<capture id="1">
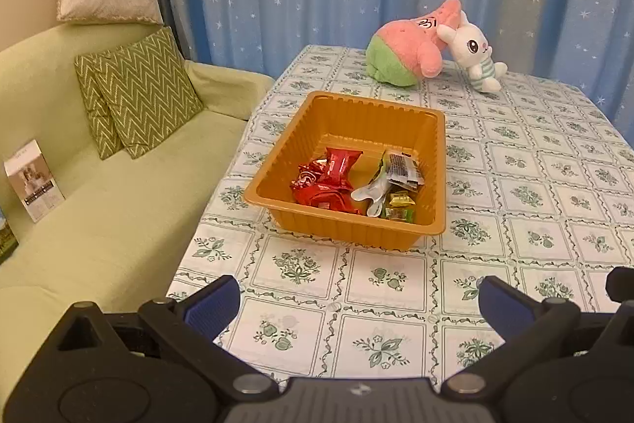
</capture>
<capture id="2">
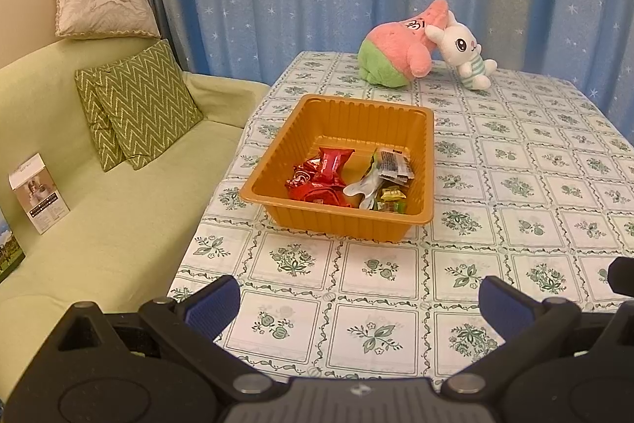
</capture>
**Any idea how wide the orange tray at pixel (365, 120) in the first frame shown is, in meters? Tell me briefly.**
It's about 0.215 meters across.

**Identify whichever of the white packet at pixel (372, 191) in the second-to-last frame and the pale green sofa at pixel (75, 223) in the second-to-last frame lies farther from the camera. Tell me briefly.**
The pale green sofa lies farther out.

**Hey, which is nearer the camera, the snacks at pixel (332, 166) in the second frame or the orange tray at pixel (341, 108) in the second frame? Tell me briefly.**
The snacks.

